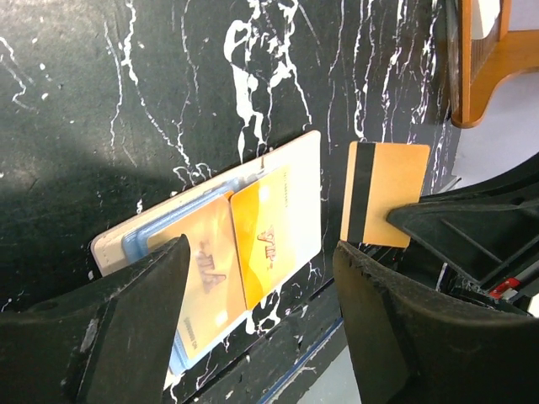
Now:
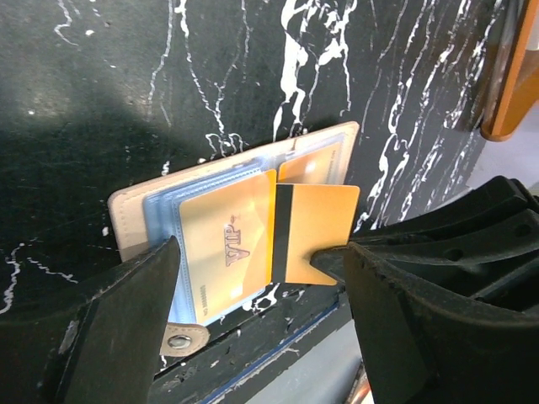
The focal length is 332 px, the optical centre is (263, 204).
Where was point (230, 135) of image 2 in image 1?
[197, 166]
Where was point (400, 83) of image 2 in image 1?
[356, 90]
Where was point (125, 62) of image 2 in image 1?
[83, 116]
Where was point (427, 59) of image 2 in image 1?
[378, 64]
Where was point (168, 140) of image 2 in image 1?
[136, 180]
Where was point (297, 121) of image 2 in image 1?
[261, 142]
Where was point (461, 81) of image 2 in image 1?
[418, 78]
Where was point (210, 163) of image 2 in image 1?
[181, 194]
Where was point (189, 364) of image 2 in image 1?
[203, 398]
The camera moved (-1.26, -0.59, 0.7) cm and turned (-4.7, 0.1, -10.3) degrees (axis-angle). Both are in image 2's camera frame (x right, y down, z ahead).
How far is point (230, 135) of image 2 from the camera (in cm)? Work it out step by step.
Match in image 1: (197, 166)
Lens distortion: small
Without the rotation = (197, 166) rotated by (4.7, -0.1, 10.3) degrees = (206, 127)
Disparity in x = 206 - 230 = -24 px
Pixels from centre = 206 - 263 = -57 px
Depth = (focal length * move right - pixels from centre * move ahead) / disparity = (332 * (-1.26) - (-57) * 0.7) / (-24) = (-418.32 - (-39.9)) / (-24) = -378.42 / (-24) = 15.8 cm
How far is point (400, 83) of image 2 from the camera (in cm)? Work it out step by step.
Match in image 1: (356, 90)
Lens distortion: small
Without the rotation = (356, 90) rotated by (4.7, -0.1, 10.3) degrees = (380, 78)
Disparity in x = 380 - 400 = -20 px
Pixels from centre = 380 - 263 = 117 px
Depth = (focal length * move right - pixels from centre * move ahead) / disparity = (332 * (-1.26) - 117 * 0.7) / (-20) = (-418.32 - 81.9) / (-20) = -500.22 / (-20) = 25.0 cm
